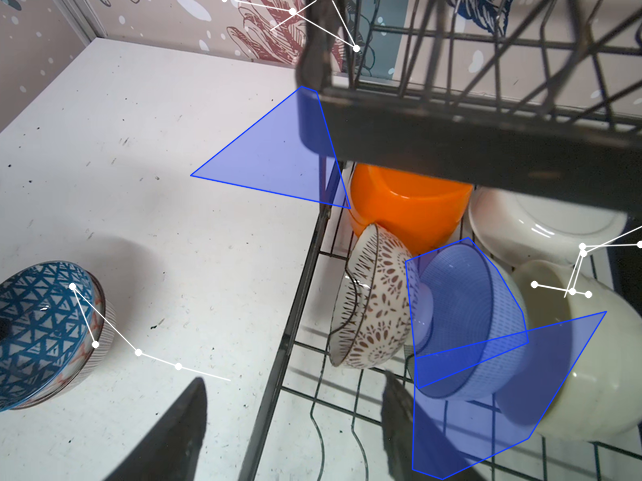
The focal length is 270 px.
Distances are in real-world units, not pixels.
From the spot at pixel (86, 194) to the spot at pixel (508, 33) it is 62cm.
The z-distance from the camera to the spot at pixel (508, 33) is 39cm.
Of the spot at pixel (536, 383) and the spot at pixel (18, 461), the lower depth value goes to the spot at pixel (536, 383).
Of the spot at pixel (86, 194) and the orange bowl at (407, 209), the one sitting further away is the spot at pixel (86, 194).
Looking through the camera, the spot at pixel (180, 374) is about 26cm away.
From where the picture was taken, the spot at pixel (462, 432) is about 25cm away.
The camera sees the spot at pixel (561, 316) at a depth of 18cm.
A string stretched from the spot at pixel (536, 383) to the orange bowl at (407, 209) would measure 14cm.
